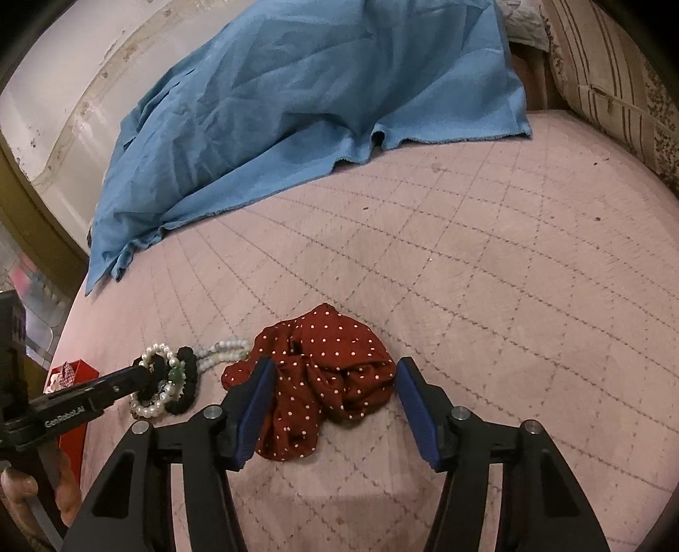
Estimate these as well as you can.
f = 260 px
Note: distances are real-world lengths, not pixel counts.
Checking: how far is point column 178, row 360 from point column 261, row 386? 0.14 m
From point column 472, row 321, how far is point column 270, row 84? 0.36 m
How far is point column 514, row 422 from point column 159, row 479? 0.14 m
Need to know if point column 472, row 321 is further from the camera than point column 270, row 84. (yes/no) no
camera to point column 178, row 360 longer than camera to point column 164, row 231? (yes/no) no
Are the camera and point column 261, row 386 more than 0.045 m apart? (yes/no) yes
what is distance of point column 514, row 422 to the camera 0.09 m
Are the camera and point column 159, row 479 separated by more than 0.02 m? (yes/no) yes
